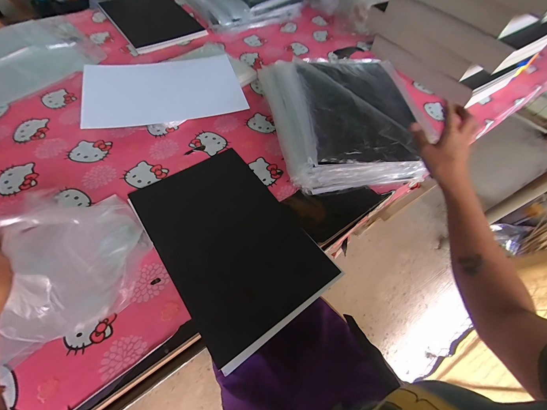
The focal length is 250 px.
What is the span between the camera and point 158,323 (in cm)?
39.7

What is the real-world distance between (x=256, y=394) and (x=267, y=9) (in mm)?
1169

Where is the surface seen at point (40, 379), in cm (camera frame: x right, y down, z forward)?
(-33.3, 25.0, 35.4)

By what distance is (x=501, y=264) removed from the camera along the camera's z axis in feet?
1.24

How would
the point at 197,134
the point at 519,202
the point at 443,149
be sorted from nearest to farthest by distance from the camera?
the point at 443,149 < the point at 197,134 < the point at 519,202

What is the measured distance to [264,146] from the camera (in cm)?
62.9

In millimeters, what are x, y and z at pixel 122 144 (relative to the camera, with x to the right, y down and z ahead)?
(-365, -146, 597)

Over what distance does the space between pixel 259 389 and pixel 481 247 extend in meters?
0.46

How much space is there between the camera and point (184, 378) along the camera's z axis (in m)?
1.09

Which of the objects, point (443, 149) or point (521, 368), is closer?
point (521, 368)

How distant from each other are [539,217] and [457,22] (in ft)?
5.41

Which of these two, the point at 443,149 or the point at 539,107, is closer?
the point at 443,149

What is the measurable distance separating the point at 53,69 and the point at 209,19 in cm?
53.7

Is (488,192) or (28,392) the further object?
(488,192)

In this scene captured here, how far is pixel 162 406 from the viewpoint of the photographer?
1.04 metres

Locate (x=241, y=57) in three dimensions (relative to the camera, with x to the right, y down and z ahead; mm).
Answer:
(-108, -499, 837)

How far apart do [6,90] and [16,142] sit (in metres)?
0.23

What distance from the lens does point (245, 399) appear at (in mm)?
467

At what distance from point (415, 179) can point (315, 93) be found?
1.027ft

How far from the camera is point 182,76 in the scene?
2.125 feet

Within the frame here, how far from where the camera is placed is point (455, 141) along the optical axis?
0.40 m

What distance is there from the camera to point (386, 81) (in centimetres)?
64.8

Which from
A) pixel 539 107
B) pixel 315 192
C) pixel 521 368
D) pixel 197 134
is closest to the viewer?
pixel 521 368
